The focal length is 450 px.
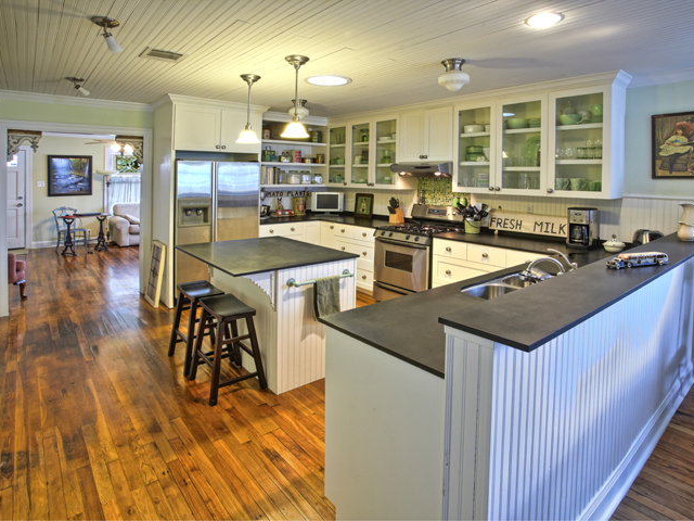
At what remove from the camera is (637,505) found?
1983 millimetres

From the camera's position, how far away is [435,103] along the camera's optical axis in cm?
471

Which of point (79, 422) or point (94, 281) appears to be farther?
point (94, 281)

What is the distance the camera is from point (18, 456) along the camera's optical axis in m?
2.35

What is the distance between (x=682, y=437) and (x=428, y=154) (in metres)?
3.35

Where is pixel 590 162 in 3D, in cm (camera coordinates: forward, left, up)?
(362, -198, 80)

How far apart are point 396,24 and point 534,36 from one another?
0.82 metres

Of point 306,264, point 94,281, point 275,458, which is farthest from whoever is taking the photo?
point 94,281

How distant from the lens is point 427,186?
536 cm

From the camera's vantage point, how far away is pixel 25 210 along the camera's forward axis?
8.94m

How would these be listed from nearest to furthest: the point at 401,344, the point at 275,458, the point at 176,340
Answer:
the point at 401,344 < the point at 275,458 < the point at 176,340

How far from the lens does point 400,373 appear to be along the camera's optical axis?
1535 millimetres

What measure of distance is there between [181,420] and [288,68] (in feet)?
8.35

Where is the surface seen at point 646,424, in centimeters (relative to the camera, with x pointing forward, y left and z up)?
(238, -160, -88)

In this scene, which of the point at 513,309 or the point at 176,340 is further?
the point at 176,340

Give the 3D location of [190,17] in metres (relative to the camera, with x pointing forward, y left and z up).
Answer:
(2.41, 0.83, 1.28)

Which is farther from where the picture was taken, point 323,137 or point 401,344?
point 323,137

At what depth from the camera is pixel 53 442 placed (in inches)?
97.7

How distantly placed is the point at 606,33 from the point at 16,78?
4.51 m

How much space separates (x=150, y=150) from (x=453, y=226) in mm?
3618

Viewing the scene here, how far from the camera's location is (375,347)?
1621 mm

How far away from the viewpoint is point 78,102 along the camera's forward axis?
4828mm

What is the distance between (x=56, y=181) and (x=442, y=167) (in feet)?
27.5
